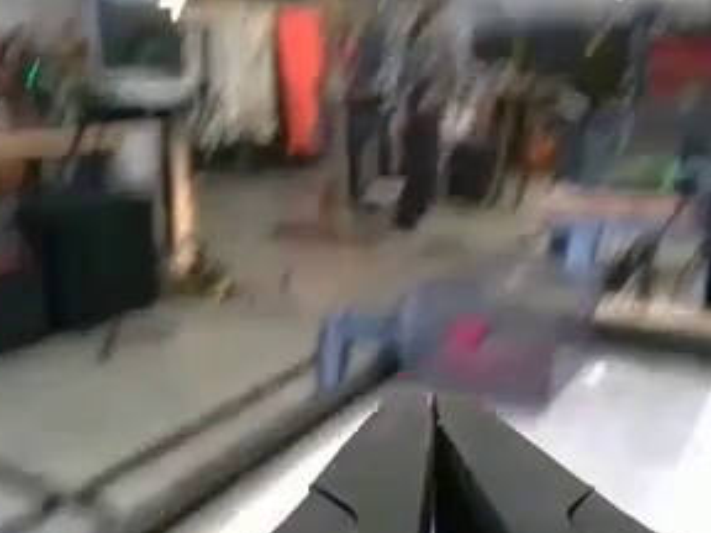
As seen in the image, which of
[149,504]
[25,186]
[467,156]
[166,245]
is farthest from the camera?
[467,156]

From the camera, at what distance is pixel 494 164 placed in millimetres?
4550

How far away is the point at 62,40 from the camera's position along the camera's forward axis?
398.6 cm

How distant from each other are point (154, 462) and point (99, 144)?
81.60 inches

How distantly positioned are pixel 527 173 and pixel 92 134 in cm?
231.7

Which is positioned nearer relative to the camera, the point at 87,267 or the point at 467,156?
the point at 87,267

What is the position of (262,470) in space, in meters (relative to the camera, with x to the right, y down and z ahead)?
(-0.061, 0.134, 0.521)

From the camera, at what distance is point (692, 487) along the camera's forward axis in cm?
49.7

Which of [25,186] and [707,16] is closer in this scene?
[707,16]

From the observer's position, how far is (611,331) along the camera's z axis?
75.5cm

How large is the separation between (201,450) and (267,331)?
1148 mm

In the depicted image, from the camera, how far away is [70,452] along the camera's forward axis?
240.5 centimetres

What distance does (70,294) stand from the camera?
11.097 feet

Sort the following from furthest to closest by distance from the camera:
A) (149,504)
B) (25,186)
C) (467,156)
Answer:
(467,156)
(25,186)
(149,504)

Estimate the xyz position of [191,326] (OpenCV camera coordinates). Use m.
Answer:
(-0.743, 0.276, 3.630)

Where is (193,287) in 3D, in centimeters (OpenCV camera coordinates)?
(-82.3, 10.9, 408.7)

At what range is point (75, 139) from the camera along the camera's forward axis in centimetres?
382.2

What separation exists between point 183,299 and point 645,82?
7.754ft

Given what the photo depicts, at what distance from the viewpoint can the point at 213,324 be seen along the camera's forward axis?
367.1 cm

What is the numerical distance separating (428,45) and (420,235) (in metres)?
1.117

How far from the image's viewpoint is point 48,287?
3.375 m

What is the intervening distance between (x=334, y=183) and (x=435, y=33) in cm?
105.8
